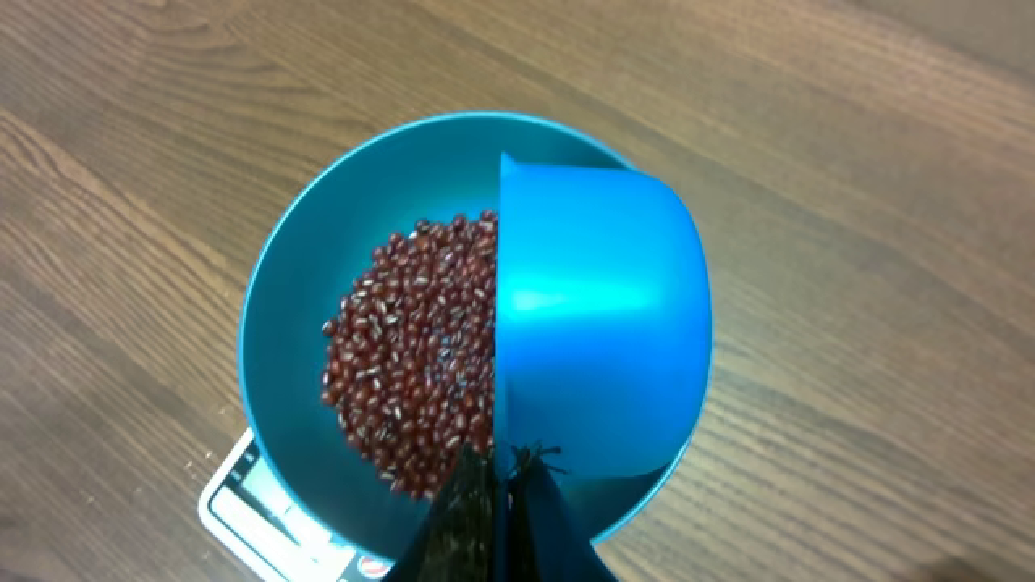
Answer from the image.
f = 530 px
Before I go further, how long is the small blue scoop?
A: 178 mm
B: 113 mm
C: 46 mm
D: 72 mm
D
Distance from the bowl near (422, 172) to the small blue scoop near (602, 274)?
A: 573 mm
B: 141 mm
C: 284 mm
B
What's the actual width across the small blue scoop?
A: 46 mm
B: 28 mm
A
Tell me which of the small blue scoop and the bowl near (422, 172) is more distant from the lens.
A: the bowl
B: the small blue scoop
A
